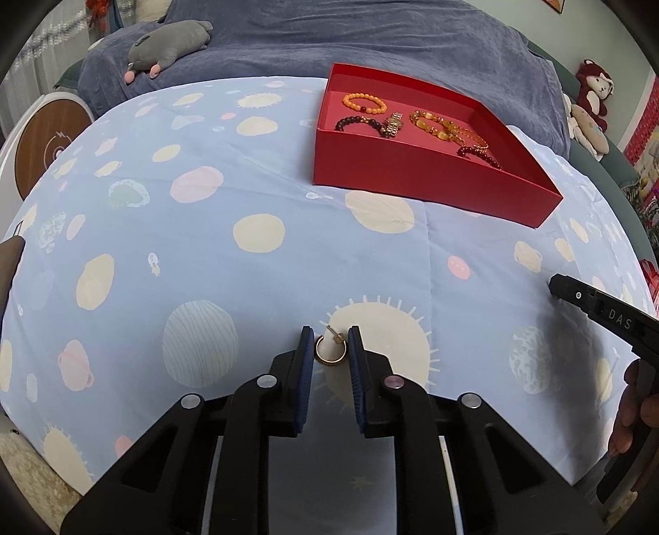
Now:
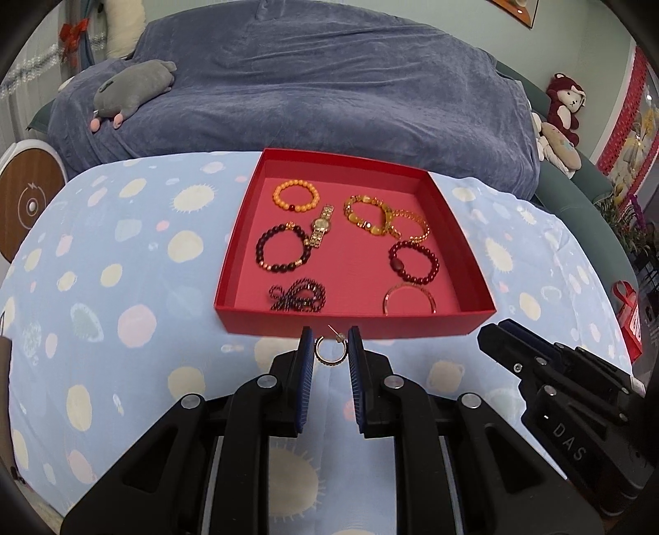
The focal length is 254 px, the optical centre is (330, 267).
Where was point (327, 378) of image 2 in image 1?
[426, 232]
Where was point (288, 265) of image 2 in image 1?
hidden
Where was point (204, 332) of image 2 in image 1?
[284, 183]
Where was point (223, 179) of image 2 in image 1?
[288, 90]
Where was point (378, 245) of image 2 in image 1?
[445, 146]
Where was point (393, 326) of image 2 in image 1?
[483, 188]
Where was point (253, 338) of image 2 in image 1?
[342, 190]
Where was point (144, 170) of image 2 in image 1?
[200, 88]
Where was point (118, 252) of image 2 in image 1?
[175, 136]
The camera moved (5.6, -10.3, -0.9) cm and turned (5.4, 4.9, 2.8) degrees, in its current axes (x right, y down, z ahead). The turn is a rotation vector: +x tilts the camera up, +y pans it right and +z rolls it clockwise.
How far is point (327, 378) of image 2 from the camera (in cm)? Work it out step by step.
Match in image 1: (426, 232)
Lens distortion: too large to triangulate
Depth by eye ≈ 19.3 cm
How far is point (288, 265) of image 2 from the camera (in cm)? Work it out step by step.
Match in image 1: hidden, so can't triangulate
Depth by eye ≈ 25.2 cm
